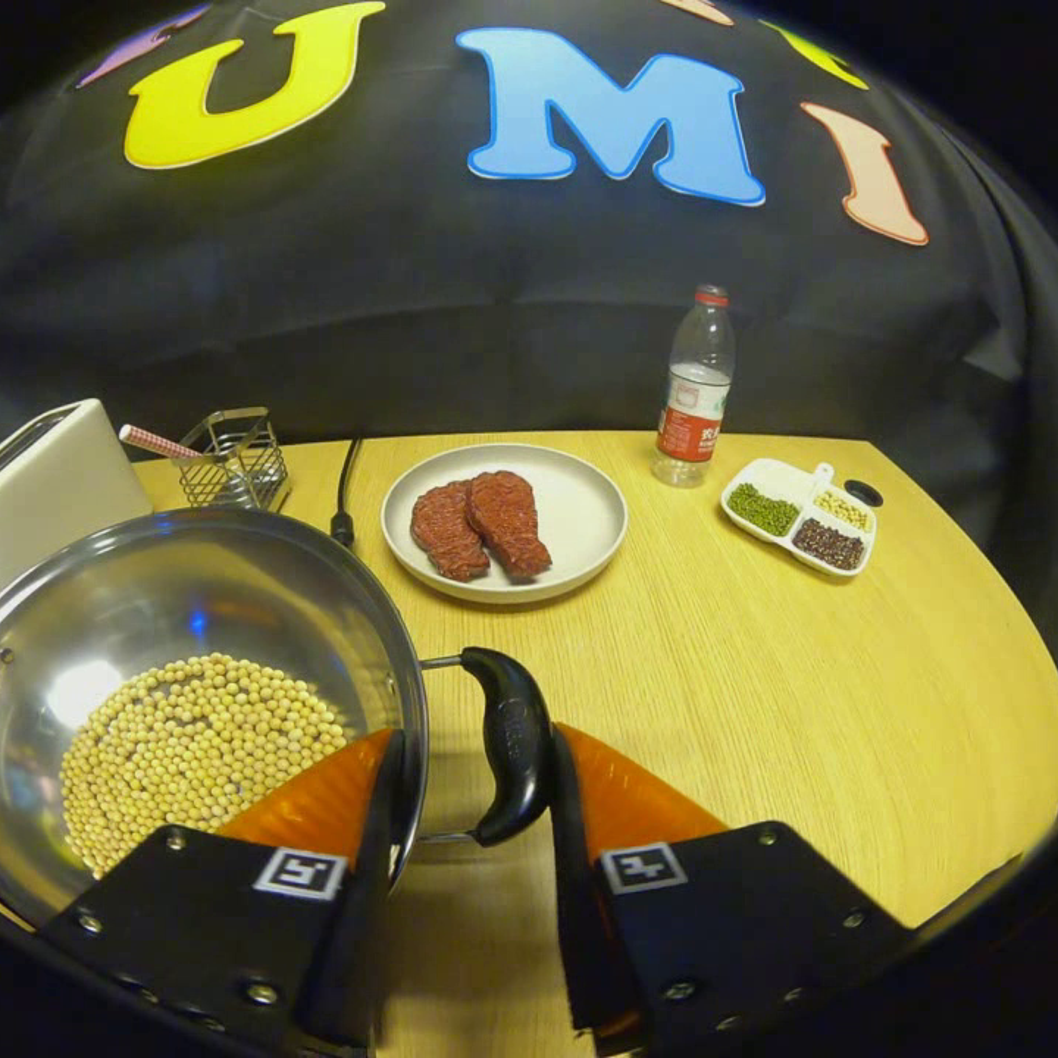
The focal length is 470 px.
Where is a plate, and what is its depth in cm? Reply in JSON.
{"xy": [573, 490], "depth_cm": 43.5}
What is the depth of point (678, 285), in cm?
41.1
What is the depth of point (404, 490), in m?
0.42
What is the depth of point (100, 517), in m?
0.33
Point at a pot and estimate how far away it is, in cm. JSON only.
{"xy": [215, 578], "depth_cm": 22.9}
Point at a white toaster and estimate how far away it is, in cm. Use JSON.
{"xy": [58, 501], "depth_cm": 27.8}
